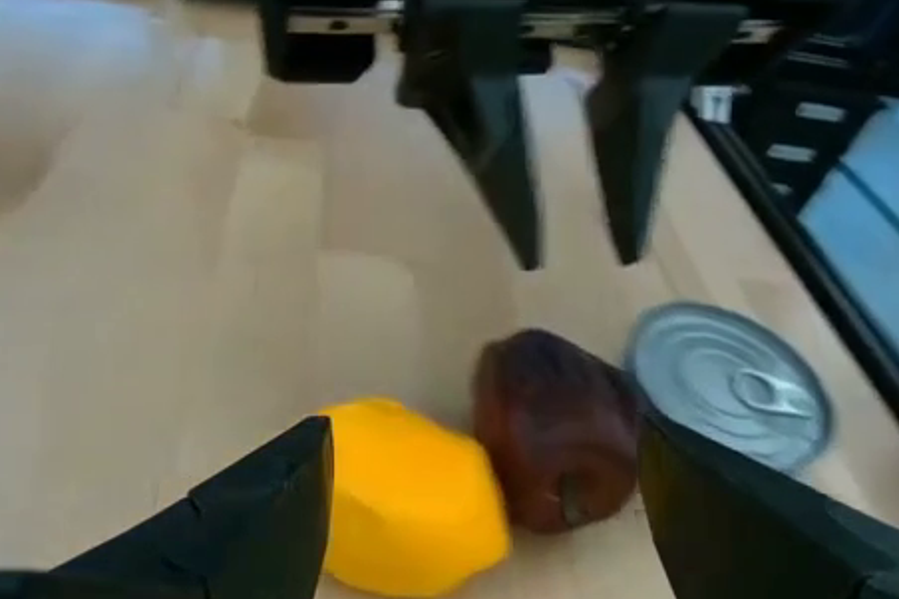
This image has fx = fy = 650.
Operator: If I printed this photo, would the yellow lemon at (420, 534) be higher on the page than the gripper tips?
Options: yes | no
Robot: no
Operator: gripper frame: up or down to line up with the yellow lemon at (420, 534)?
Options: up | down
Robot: down
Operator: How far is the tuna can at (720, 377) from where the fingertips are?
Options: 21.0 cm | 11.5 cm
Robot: 21.0 cm
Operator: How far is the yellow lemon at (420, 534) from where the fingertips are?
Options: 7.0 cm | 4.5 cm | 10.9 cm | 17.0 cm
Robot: 10.9 cm
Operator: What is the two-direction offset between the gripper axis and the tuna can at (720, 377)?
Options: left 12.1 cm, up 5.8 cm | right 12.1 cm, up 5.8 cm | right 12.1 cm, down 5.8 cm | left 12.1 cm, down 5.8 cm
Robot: right 12.1 cm, down 5.8 cm
